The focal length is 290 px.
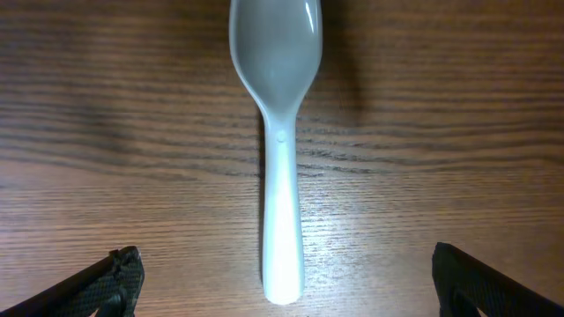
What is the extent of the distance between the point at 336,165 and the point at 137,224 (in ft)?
0.317

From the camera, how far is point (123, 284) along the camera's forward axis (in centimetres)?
8.5

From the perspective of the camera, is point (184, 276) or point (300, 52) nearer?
point (300, 52)

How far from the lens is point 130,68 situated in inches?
4.21

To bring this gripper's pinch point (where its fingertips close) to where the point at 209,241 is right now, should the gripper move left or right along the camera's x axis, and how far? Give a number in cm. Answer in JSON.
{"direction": "left", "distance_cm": 3.4}

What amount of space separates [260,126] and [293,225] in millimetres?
49

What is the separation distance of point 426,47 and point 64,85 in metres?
0.143

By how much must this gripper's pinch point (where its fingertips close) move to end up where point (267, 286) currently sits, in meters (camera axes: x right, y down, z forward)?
(-0.006, 0.031, 0.051)

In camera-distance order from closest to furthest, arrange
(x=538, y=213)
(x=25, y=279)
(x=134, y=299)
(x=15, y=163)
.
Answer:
(x=134, y=299) → (x=15, y=163) → (x=25, y=279) → (x=538, y=213)

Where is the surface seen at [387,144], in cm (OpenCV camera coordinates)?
(5.0, -0.6, 13.2)

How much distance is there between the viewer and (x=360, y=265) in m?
0.158

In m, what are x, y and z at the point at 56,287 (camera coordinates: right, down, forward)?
(-0.053, 0.031, 0.067)

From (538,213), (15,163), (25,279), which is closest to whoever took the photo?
(15,163)

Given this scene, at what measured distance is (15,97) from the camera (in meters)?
0.106

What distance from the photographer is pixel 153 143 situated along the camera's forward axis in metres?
0.119

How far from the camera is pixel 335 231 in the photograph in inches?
5.79

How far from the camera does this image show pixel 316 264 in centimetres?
15.4

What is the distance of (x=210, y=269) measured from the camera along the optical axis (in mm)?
147

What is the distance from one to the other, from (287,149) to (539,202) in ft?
0.485

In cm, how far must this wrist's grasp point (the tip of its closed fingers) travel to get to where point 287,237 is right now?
4.0

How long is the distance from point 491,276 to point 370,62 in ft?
0.277

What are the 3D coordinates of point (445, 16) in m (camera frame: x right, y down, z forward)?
(0.066, -0.057, 0.113)

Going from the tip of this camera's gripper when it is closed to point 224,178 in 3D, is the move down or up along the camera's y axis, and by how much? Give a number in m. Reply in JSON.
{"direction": "up", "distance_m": 0.025}

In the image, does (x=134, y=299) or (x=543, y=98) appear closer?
(x=134, y=299)

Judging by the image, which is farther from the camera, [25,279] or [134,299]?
[25,279]

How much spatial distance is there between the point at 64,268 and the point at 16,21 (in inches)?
4.26

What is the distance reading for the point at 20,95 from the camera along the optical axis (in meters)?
0.106
